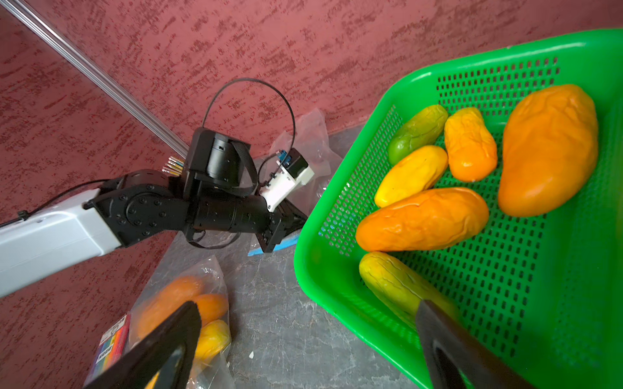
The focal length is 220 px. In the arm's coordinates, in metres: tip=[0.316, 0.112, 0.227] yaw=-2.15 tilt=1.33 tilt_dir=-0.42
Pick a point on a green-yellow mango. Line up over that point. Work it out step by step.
Green-yellow mango: pixel (394, 283)
Going straight down, the gripper lands at: (393, 369)
Offset right in the image ~ 0.011 m
Offset up in the image ~ 0.074 m
Image right, in the arm's axes = (cos(yaw), sin(yaw)) = (cos(-2.15), sin(-2.15)) = (-0.547, -0.837)
Image up, in the arm's axes = (-sin(yaw), cos(yaw)) = (0.837, -0.547)
Move = offset right * image right + offset up * image up = 0.011 * (-0.547, -0.837) + 0.074 * (0.837, -0.547) = (0.056, -0.050) m
Target = tip + move = (0.316, 0.112) + (0.056, -0.050) = (0.372, 0.062) m
Distance to move = sqrt(0.056**2 + (-0.050)**2) = 0.075 m
Lined up to begin with (within 0.02 m)? 0.075 >= 0.02, so no
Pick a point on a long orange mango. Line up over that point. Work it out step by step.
Long orange mango: pixel (421, 219)
Going straight down, the gripper lands at: (393, 369)
Offset right in the image ~ 0.061 m
Offset up in the image ~ 0.124 m
Image right, in the arm's axes = (cos(yaw), sin(yaw)) = (cos(-2.15), sin(-2.15)) = (-0.547, -0.837)
Image up, in the arm's axes = (-sin(yaw), cos(yaw)) = (0.837, -0.547)
Move = offset right * image right + offset up * image up = 0.061 * (-0.547, -0.837) + 0.124 * (0.837, -0.547) = (0.070, -0.119) m
Target = tip + move = (0.316, 0.112) + (0.070, -0.119) = (0.386, -0.007) m
Distance to move = sqrt(0.070**2 + (-0.119)**2) = 0.138 m
Lined up to begin with (within 0.02 m)? 0.138 >= 0.02, so no
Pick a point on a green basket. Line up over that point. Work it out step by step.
Green basket: pixel (505, 57)
Going straight down, the gripper lands at: (393, 369)
Offset right in the image ~ 0.230 m
Offset up in the image ~ 0.283 m
Image right, in the arm's axes = (cos(yaw), sin(yaw)) = (cos(-2.15), sin(-2.15)) = (-0.547, -0.837)
Image up, in the arm's axes = (-sin(yaw), cos(yaw)) = (0.837, -0.547)
Move = offset right * image right + offset up * image up = 0.230 * (-0.547, -0.837) + 0.283 * (0.837, -0.547) = (0.111, -0.347) m
Target = tip + move = (0.316, 0.112) + (0.111, -0.347) = (0.427, -0.235) m
Distance to move = sqrt(0.111**2 + (-0.347)**2) = 0.364 m
Lined up to begin with (within 0.02 m)? 0.364 >= 0.02, so no
